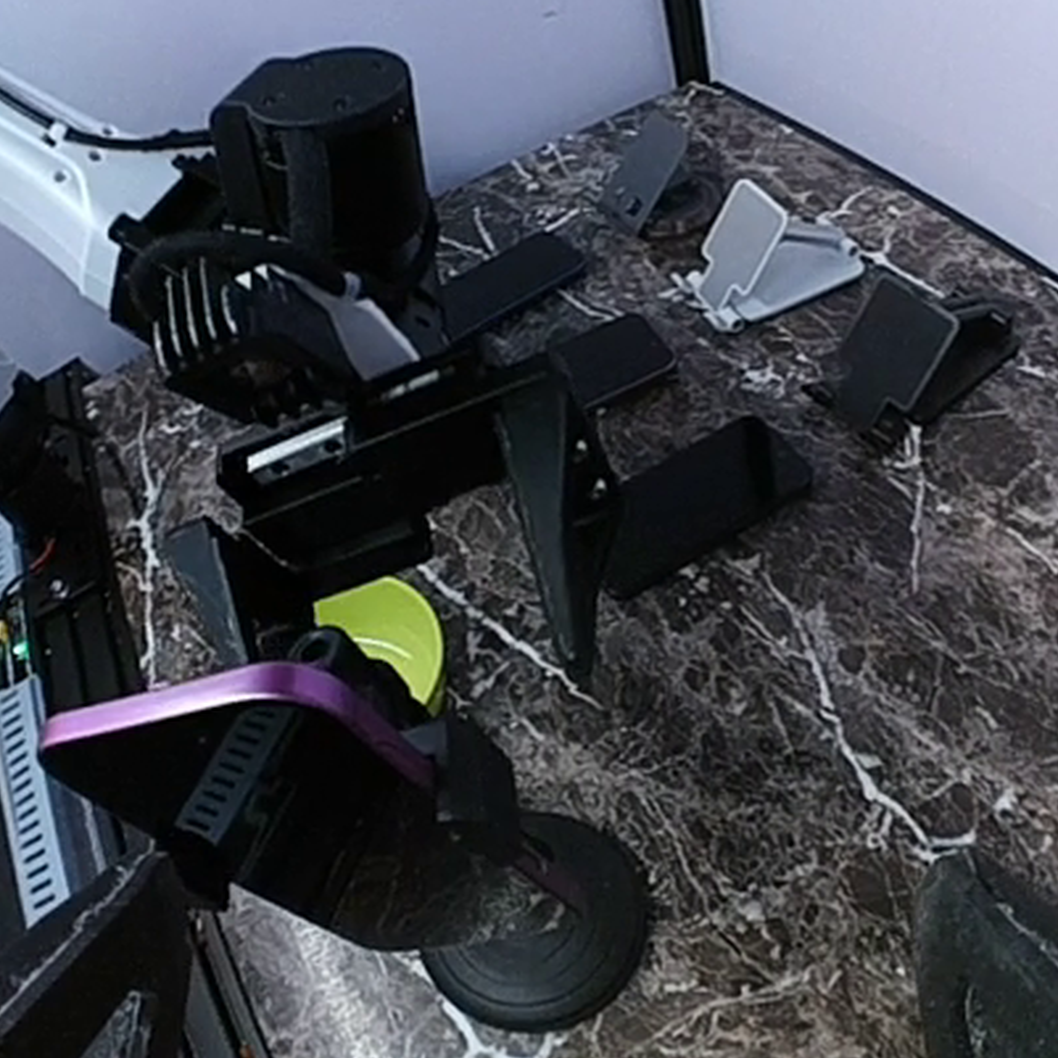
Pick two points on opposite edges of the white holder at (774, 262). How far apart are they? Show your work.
Real size: about 9.0 cm
Opposite edges: (707, 234), (809, 299)
Size in pixels = sqrt((809 - 707)^2 + (299 - 234)^2) = 121 px
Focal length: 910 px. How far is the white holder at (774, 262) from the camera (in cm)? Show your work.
Depth = focal length * real size / size in pixels = 910 * 9.0 / 121 = 67.7 cm
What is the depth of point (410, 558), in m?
0.307
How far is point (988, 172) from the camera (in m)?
0.656
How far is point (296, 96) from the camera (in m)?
0.272
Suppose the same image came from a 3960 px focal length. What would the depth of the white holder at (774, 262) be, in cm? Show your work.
Depth = focal length * real size / size in pixels = 3960 * 9.0 / 121 = 294.5 cm
